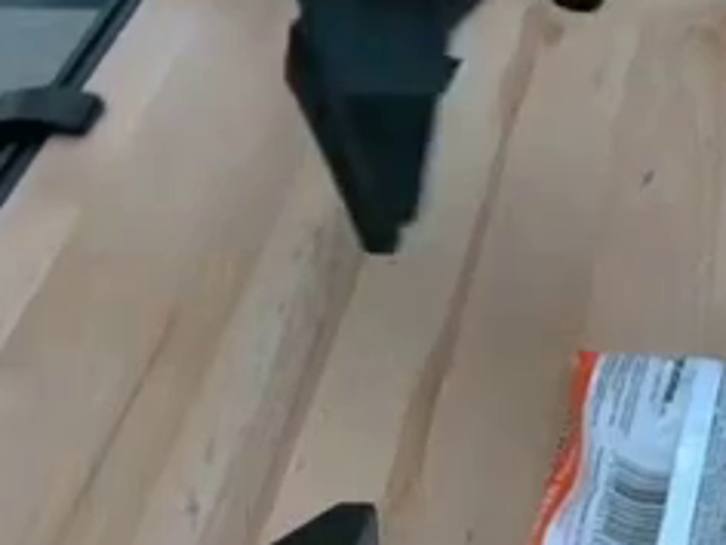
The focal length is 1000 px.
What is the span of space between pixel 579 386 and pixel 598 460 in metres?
0.036

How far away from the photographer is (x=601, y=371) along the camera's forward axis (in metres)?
0.318

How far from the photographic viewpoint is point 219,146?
48.6 centimetres

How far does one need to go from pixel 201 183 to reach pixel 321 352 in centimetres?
12.3

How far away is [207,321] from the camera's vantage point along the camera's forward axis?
41.0 cm

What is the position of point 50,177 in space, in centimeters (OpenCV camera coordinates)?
(-14.4, -4.3, 49.6)

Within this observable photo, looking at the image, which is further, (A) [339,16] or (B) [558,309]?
(B) [558,309]

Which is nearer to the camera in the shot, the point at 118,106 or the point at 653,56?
the point at 653,56

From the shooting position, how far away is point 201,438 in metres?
0.370

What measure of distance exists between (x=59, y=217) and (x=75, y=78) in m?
0.103

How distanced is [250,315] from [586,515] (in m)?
0.177

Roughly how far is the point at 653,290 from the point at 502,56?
166mm

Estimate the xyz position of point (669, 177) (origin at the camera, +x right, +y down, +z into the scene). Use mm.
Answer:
(129, -40, 411)

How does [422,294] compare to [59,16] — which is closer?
[422,294]

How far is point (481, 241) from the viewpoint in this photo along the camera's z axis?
40.9 cm

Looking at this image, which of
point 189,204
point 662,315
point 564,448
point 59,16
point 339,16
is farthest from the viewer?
point 59,16

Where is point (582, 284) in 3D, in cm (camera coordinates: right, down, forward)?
(8.6, 0.5, 38.0)

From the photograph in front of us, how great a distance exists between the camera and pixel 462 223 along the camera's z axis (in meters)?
0.418

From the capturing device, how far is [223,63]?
0.530 m

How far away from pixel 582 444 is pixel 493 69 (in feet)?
0.782

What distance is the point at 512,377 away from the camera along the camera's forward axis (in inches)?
14.09

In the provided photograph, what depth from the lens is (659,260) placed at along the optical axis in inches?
14.99

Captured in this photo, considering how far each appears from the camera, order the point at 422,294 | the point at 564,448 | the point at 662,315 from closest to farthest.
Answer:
the point at 564,448
the point at 662,315
the point at 422,294
